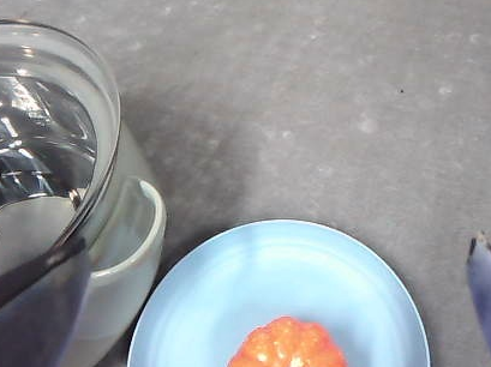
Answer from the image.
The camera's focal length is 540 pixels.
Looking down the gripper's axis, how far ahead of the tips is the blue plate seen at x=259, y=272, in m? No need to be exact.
0.24 metres from the fingertips.
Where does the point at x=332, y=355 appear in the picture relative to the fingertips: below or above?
In the picture, the point at x=332, y=355 is below the fingertips.
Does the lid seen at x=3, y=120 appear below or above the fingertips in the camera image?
The lid seen at x=3, y=120 appears above the fingertips in the camera image.
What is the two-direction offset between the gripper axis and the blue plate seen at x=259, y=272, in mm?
Go 16 millimetres left and 167 millimetres down.
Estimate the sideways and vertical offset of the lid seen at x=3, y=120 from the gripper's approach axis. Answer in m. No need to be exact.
Shift 0.22 metres left and 0.06 metres down.
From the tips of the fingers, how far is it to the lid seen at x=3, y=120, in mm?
Looks like 368 millimetres.
